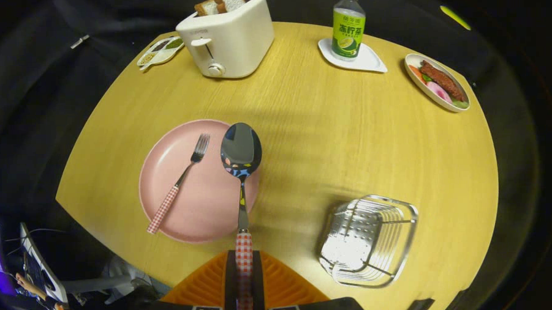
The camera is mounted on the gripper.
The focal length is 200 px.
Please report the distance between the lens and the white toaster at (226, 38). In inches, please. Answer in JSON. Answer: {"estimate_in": 10.5}
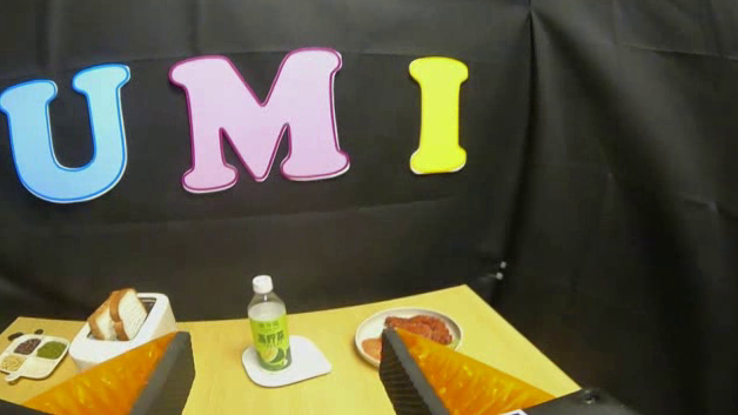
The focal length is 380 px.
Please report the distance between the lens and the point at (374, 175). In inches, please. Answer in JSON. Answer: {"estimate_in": 33.9}
